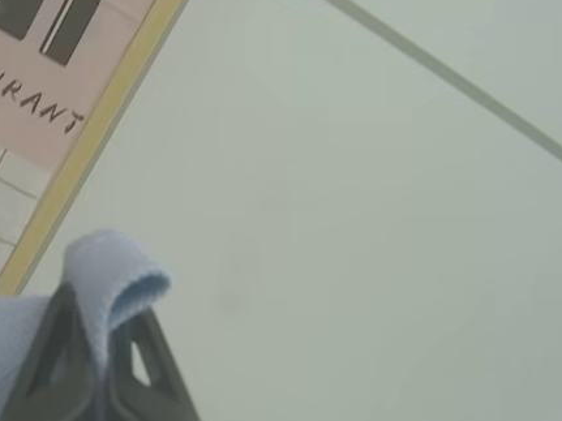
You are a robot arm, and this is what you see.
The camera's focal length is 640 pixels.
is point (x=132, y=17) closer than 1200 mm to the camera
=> Yes
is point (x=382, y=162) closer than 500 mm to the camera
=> No
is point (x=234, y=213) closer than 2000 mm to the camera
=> Yes
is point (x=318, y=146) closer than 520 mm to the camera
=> No
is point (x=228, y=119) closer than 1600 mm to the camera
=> Yes
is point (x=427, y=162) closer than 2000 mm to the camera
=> Yes
